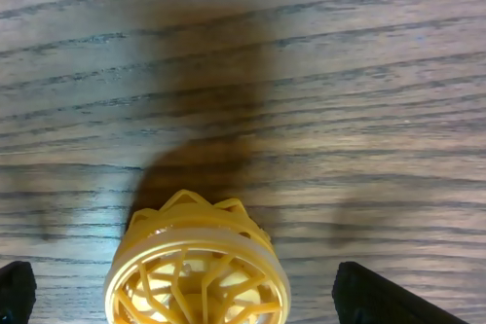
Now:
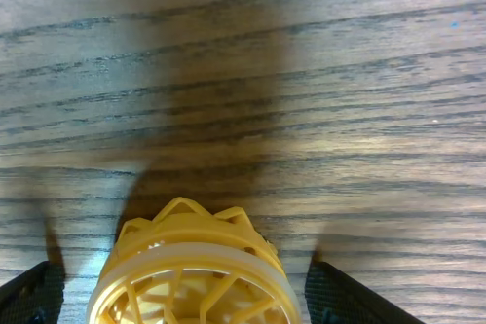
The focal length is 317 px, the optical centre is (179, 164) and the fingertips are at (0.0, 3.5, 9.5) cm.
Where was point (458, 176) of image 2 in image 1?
[428, 170]
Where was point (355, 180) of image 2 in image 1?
[339, 174]
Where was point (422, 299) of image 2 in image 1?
[401, 281]
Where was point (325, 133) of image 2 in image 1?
[311, 132]
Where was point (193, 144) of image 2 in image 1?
[194, 142]
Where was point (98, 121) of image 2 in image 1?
[111, 122]
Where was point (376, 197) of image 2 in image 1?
[357, 188]
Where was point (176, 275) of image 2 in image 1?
[181, 255]
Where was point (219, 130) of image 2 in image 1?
[217, 130]
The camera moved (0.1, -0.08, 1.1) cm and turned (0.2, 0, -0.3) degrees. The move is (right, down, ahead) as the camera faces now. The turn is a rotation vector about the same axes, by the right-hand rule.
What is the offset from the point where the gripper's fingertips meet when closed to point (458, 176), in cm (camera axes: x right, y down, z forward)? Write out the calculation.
In image 1: (428, 170)
Lens distortion: small
Without the rotation = (428, 170) rotated by (-0.2, 0, 0.3) degrees = (428, 172)
Parallax in x = 428 - 458 = -30 px
Pixels from centre = 428 - 179 = 249 px
Depth = (focal length * move right - pixels from centre * move ahead) / parallax = (317 * 0.1 - 249 * 1.1) / (-30) = (31.7 - 273.9) / (-30) = -242.2 / (-30) = 8.1 cm
Right of the camera = (x - centre x) * depth / focal length = (458 - 179) * 8.1 / 317 = 7.1 cm
Down from the camera = (y - centre y) * depth / focal length = (176 - 164) * 8.1 / 317 = 0.3 cm
Offset = (right, down, depth) - fingertips = (7.1, 0.3, 8.1) - (0.0, 3.5, 9.5) = (7.1, -3.2, -1.4) cm
Would closing now pinch that exact spot? no
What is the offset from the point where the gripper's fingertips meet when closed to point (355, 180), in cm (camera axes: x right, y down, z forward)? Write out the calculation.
In image 1: (339, 174)
Lens distortion: small
Without the rotation = (339, 174) rotated by (-0.2, 0, 0.3) degrees = (339, 176)
Parallax in x = 339 - 355 = -16 px
Pixels from centre = 339 - 179 = 160 px
Depth = (focal length * move right - pixels from centre * move ahead) / parallax = (317 * 0.1 - 160 * 1.1) / (-16) = (31.7 - 176) / (-16) = -144.3 / (-16) = 9.0 cm
Right of the camera = (x - centre x) * depth / focal length = (355 - 179) * 9.0 / 317 = 5.0 cm
Down from the camera = (y - centre y) * depth / focal length = (180 - 164) * 9.0 / 317 = 0.5 cm
Offset = (right, down, depth) - fingertips = (5.0, 0.5, 9.0) - (0.0, 3.5, 9.5) = (5.0, -3.0, -0.5) cm
Would closing now pinch that exact spot? no
